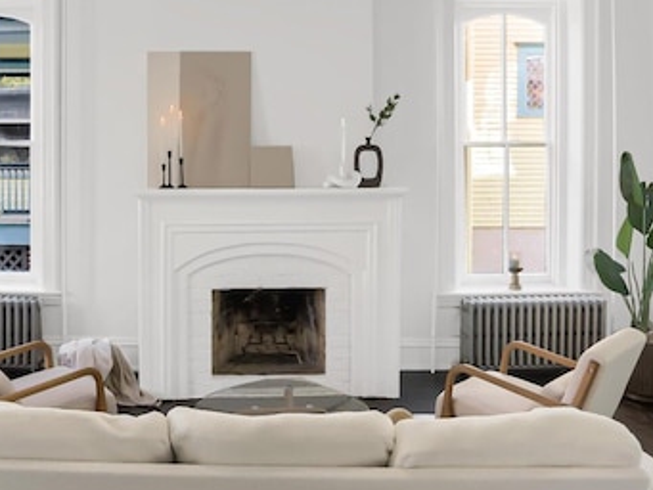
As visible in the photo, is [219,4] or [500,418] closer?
[500,418]

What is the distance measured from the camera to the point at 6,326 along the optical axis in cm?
491

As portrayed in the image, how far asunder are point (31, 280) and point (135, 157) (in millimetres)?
1344

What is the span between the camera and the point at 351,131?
16.5 ft

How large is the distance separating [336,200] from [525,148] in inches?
76.2

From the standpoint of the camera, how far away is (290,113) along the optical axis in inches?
195

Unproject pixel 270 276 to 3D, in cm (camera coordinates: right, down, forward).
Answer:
(-39, 21, 471)

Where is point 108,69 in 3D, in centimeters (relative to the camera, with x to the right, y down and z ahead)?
(-164, -132, 496)

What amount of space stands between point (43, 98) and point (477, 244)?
3.68 m

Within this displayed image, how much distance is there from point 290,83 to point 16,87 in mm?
2249

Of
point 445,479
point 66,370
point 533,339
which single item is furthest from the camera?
point 533,339

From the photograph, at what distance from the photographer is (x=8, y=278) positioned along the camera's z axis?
528 centimetres

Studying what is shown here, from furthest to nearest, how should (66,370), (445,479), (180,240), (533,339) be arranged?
(533,339) > (180,240) > (66,370) > (445,479)

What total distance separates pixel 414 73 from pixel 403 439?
12.4 ft

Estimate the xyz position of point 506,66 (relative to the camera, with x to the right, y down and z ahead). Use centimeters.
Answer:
(143, -145, 571)

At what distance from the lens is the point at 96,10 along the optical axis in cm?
493

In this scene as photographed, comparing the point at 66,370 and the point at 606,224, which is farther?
the point at 606,224

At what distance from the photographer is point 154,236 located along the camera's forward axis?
179 inches

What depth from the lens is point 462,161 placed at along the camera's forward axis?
18.7 ft

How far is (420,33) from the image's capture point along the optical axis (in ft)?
17.3

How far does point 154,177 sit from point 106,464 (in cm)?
322

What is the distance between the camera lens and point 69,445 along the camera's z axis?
1886 millimetres

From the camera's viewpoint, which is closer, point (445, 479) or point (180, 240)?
point (445, 479)
